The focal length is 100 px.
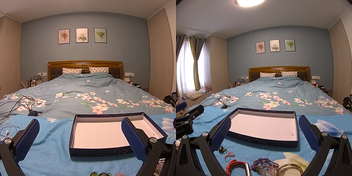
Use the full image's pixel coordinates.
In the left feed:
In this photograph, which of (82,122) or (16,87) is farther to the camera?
(16,87)

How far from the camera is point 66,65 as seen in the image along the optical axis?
7.558 feet

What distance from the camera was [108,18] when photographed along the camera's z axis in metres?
2.126

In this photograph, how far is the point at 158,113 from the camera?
59.7 cm

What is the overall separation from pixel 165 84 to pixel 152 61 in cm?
75.5

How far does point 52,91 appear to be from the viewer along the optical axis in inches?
42.85

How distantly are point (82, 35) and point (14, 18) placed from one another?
1971 millimetres

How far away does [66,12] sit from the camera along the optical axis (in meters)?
2.066

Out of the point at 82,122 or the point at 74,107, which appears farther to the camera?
the point at 74,107

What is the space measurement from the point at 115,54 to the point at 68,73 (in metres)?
1.206

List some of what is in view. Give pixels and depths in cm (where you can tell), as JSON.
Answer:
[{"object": "flowered quilt", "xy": [87, 96]}, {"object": "shallow dark blue box", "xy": [102, 152], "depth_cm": 21.2}]

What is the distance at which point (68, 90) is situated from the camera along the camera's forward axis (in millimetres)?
1020

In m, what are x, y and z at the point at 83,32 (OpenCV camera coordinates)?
(-0.091, -1.364, 2.222)

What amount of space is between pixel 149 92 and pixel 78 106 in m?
2.492

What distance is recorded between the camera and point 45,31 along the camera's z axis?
2216mm

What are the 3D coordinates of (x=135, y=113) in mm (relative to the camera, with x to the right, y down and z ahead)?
(204, 109, 395)

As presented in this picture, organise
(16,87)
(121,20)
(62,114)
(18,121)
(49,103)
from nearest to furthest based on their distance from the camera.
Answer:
(18,121)
(62,114)
(49,103)
(121,20)
(16,87)

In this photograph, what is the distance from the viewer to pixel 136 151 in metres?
0.068
